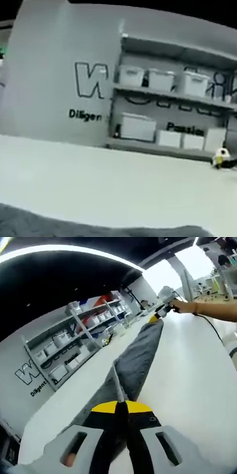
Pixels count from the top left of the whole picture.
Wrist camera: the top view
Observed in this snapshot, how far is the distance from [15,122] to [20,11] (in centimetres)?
166.3

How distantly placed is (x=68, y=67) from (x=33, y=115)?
79.7 cm

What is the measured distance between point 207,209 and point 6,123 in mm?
2946

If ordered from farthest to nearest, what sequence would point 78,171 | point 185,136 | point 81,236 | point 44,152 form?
point 185,136, point 44,152, point 78,171, point 81,236

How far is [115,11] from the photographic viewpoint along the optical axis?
2797 millimetres

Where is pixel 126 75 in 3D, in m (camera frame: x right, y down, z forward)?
(0.078, -0.470, 2.283)

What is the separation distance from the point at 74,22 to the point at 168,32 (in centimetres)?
131.7

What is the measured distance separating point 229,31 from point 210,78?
0.854 metres

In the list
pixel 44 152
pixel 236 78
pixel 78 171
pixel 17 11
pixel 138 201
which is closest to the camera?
pixel 138 201

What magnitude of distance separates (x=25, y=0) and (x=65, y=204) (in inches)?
134.45

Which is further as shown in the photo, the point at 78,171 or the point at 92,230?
the point at 78,171

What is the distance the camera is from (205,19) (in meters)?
2.724

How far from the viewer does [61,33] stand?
2.779 meters

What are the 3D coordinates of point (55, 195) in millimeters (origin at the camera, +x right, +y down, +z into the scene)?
(-113, 128, 345)

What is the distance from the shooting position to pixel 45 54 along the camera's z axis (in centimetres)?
277.2

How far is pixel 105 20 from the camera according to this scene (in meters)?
2.798

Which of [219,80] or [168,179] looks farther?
[219,80]

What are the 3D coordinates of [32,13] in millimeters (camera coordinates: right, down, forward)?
(-1320, -1580, 2721)

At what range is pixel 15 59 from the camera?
271.4 cm

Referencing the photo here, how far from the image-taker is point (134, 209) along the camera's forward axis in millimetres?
326

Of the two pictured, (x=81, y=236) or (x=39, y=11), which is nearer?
(x=81, y=236)

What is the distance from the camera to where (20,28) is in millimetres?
2709

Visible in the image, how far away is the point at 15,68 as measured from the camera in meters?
2.717
